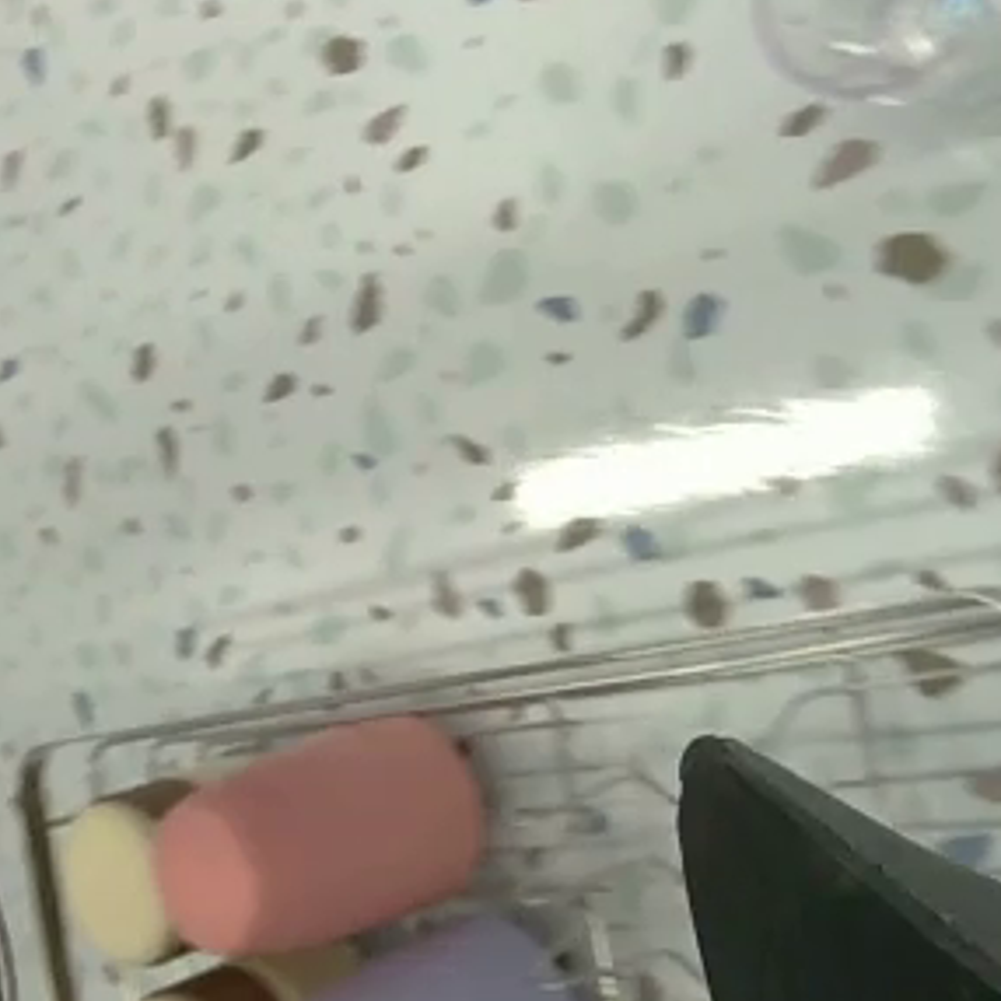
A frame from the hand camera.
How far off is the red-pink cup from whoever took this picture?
About 468 mm
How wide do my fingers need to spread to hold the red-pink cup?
About 67 mm
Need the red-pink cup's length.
About 121 mm
